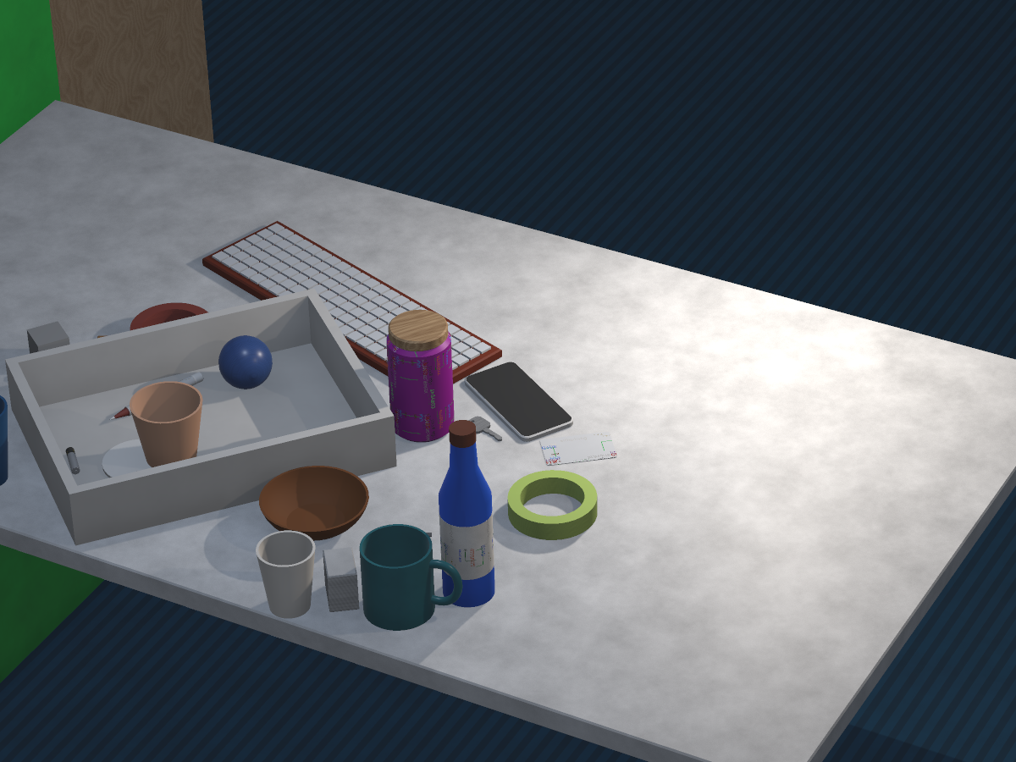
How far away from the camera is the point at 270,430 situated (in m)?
4.281

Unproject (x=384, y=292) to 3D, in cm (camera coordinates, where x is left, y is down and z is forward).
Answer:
(15.8, -11.4, 450.3)

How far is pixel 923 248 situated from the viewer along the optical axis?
6150 millimetres

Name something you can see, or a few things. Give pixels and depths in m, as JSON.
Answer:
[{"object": "cup", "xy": [168, 421], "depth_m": 4.243}, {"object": "battery", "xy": [73, 461], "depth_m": 4.221}]

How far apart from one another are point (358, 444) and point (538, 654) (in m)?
0.407

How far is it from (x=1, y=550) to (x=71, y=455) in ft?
3.119

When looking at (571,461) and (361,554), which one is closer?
(361,554)

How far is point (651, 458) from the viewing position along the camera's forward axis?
421.8cm

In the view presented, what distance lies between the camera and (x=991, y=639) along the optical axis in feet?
17.262

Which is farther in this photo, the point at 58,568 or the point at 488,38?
the point at 488,38

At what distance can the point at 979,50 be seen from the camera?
671.7 cm

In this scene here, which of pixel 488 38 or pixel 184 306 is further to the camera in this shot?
pixel 488 38

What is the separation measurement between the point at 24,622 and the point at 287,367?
3.426ft

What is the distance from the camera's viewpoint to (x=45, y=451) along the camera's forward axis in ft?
13.647

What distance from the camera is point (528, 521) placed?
13.403 feet

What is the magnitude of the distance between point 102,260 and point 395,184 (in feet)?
5.905

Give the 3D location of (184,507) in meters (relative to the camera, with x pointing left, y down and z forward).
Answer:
(0.381, 0.149, 4.134)

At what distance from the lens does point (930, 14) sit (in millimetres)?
6836
